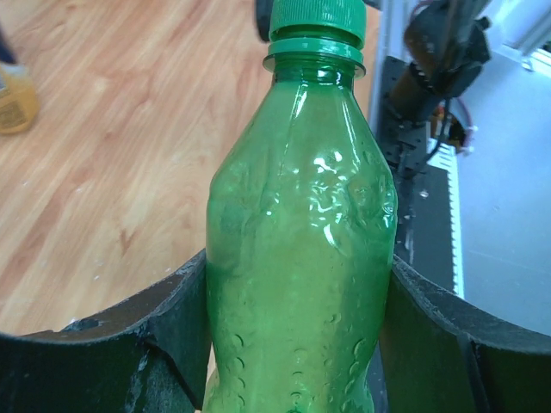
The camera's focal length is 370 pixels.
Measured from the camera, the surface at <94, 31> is 43cm away.
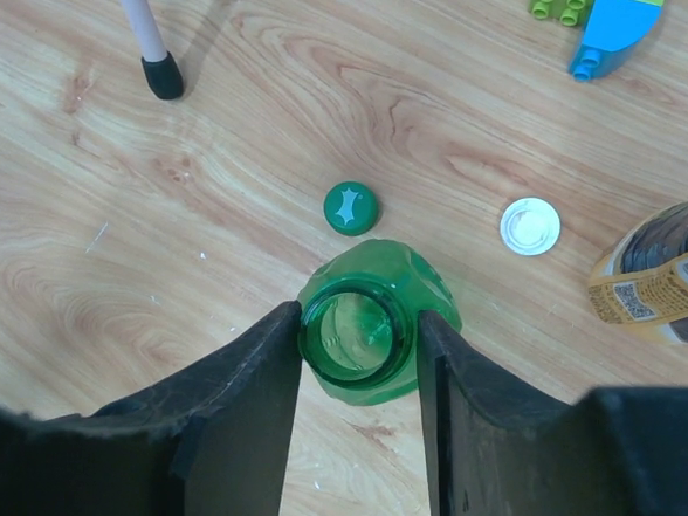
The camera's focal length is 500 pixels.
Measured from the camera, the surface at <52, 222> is 33cm away.
